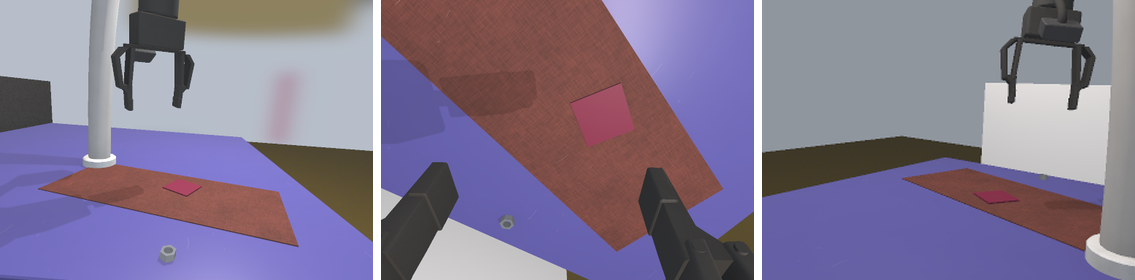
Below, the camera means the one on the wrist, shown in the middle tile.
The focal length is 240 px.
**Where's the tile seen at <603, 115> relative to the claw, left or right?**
Right

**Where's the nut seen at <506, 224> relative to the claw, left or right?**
Left

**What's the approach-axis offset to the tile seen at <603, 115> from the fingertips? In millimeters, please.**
178 mm

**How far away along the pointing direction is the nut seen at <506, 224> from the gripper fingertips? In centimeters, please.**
14 cm

